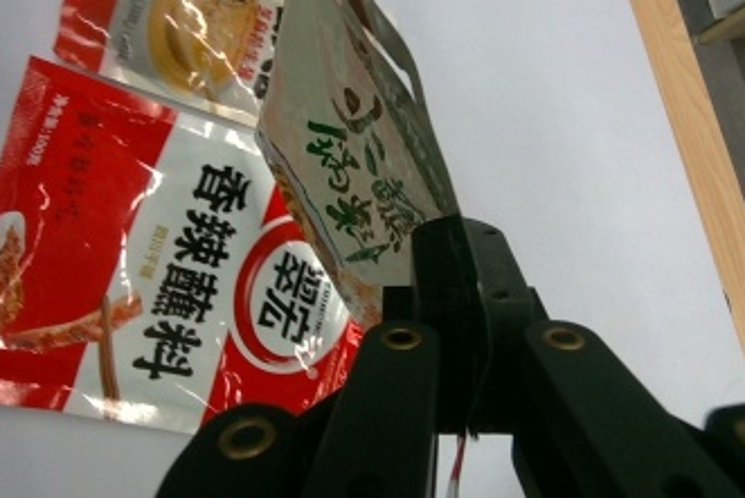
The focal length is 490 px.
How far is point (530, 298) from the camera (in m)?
0.078
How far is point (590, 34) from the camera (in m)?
0.384
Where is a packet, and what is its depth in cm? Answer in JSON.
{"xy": [138, 307], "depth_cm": 23.0}
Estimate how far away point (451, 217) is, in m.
0.101
